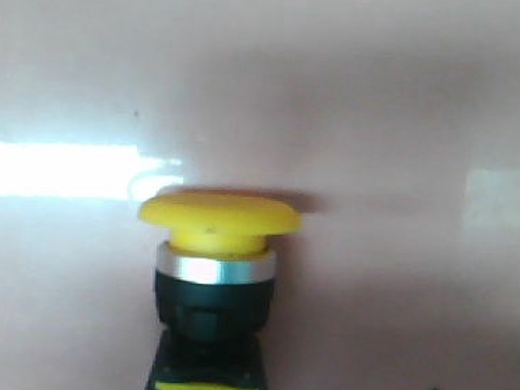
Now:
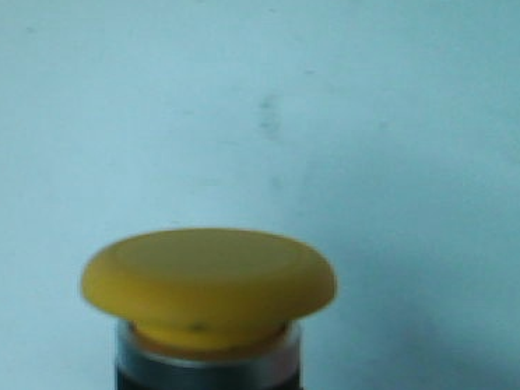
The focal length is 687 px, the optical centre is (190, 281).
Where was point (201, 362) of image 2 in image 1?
moved
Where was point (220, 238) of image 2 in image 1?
moved
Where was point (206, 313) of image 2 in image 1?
moved
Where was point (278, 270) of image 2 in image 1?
moved
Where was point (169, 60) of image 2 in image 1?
out of view
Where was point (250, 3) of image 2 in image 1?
out of view
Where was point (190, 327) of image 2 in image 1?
moved
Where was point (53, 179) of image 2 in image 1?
out of view
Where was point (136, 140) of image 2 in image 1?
out of view
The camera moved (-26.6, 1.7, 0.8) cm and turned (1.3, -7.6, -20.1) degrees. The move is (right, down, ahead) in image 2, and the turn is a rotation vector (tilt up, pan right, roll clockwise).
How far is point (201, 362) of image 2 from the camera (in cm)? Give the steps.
Match in image 1: it moved, so can't triangulate
Depth ~ 9.3 cm
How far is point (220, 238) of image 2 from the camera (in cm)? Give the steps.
Match in image 1: it moved, so can't triangulate
Depth ~ 11.4 cm
